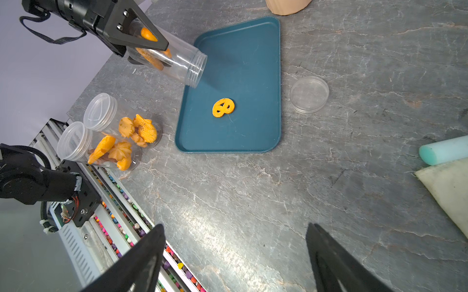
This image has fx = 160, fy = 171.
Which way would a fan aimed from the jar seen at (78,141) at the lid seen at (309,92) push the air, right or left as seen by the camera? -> right
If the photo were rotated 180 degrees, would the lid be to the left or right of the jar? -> left
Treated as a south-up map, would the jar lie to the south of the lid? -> no
